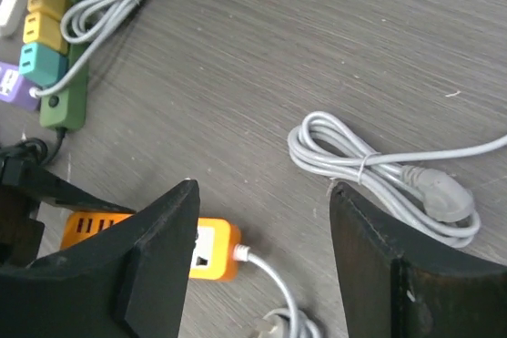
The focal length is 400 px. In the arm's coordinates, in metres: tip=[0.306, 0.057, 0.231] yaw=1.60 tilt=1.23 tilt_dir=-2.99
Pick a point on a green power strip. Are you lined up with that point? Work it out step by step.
Green power strip: pixel (64, 105)
Spot straight below the gripper: (348, 238)
Gap right in the picture ≈ -0.330 m
Gap up in the picture ≈ 0.169 m
Picture right, in the arm's axes = (cos(yaw), sin(yaw)) = (cos(1.60), sin(1.60)) = (-0.029, 1.000)
Picture up, in the arm's axes = (-sin(yaw), cos(yaw)) = (-1.000, -0.029)
Move = gap right × picture right + gap up × picture up = -0.330 × (-0.029, 1.000) + 0.169 × (-1.000, -0.029) = (-0.159, -0.335) m
New position = tip + move = (0.306, 0.057) + (-0.159, -0.335) = (0.147, -0.278) m
Length of the move = √((-0.159)² + (-0.335)²) = 0.371 m
Lined up (within 0.02 m)? 0.371 ≥ 0.02, so no
